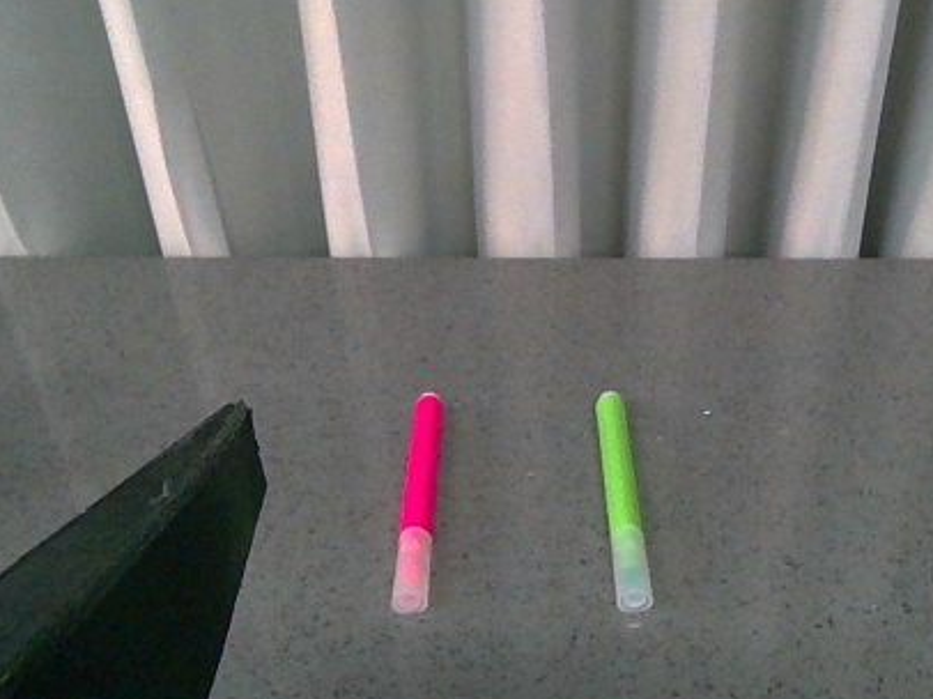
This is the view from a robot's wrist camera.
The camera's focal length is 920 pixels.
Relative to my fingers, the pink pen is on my left.
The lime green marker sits 36.3 cm from the gripper's fingertips.
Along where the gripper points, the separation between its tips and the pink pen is 26.0 cm.
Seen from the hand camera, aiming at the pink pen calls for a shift down.
